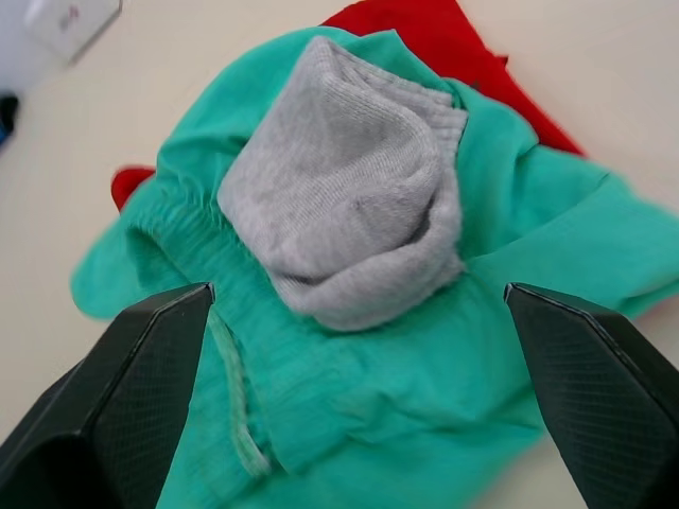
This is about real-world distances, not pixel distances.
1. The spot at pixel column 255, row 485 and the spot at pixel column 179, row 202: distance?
Around 4.7 inches, point to point.
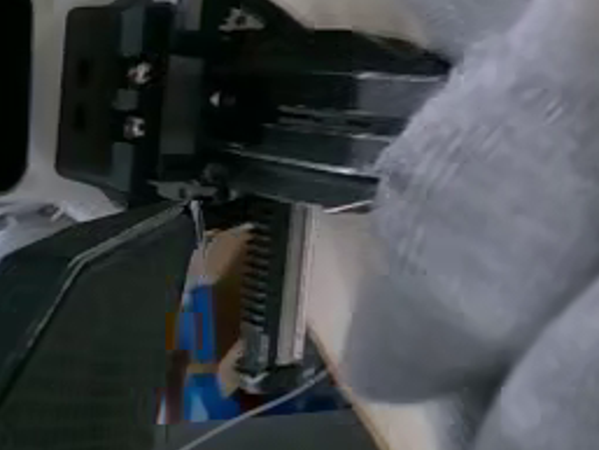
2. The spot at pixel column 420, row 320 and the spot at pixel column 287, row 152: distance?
Around 3.2 inches, point to point.
